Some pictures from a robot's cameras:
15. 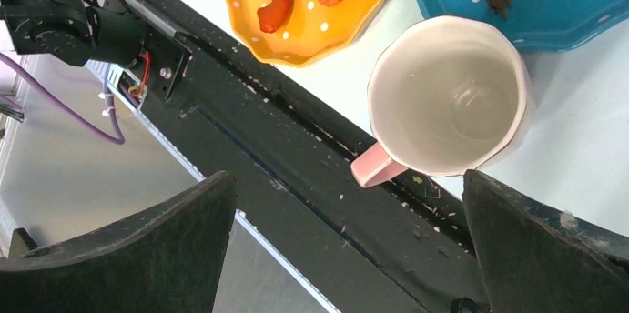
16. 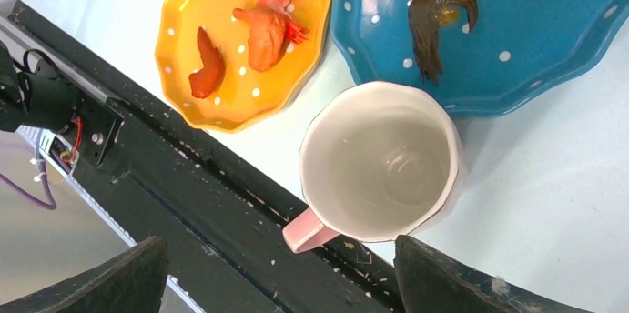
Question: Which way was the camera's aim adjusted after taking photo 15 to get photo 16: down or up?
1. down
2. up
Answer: 2.

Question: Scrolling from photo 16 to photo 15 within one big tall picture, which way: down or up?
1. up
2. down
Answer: 2.

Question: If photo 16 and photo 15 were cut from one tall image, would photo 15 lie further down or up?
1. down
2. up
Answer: 1.

